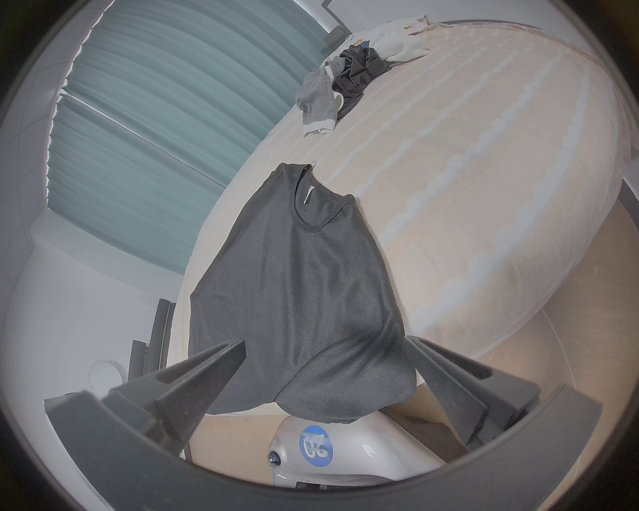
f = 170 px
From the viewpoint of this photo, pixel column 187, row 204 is 60.8in away.
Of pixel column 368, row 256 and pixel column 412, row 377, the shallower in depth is pixel column 412, row 377.
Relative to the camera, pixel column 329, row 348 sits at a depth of 5.5in.
